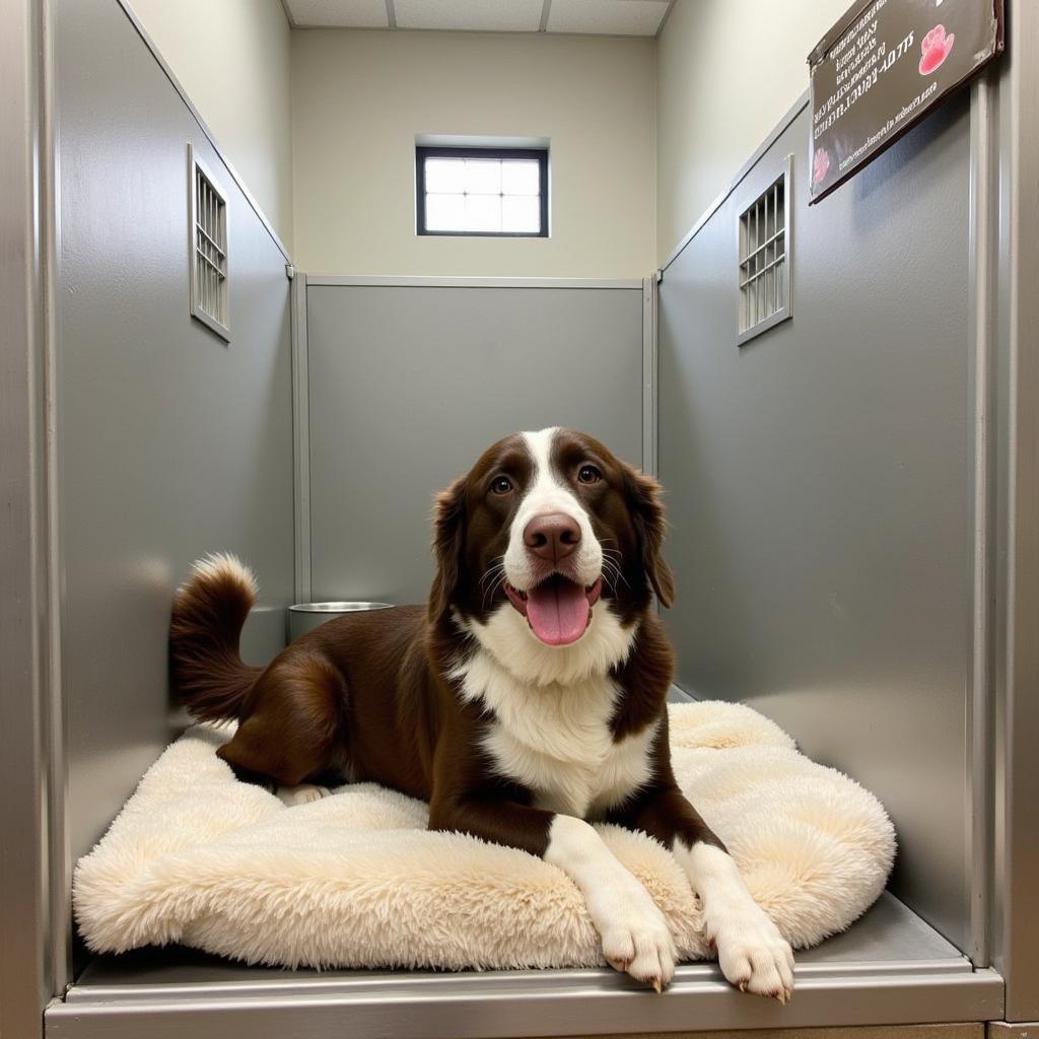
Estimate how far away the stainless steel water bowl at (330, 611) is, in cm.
293.2
